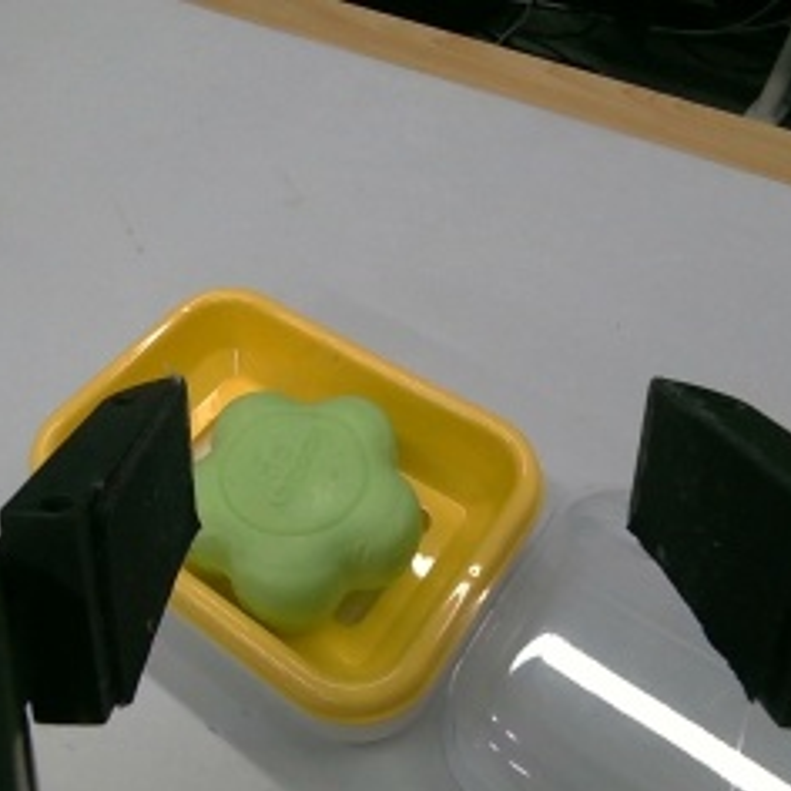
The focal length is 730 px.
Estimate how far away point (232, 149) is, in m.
0.35
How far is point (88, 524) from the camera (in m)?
0.07
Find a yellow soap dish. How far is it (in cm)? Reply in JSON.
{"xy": [484, 484], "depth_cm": 21.1}
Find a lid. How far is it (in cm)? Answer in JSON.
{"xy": [601, 712], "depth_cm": 19.0}
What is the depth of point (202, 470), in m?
0.19
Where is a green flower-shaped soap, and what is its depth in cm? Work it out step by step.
Pixel: (310, 511)
Opposite edges: (301, 629), (310, 408)
Apparent size = √((310 - 301)² + (629 - 408)²) = 221 px
Real size ≈ 5.7 cm
Depth = focal length · real size / apparent size = 730 · 5.7 / 221 = 18.8 cm
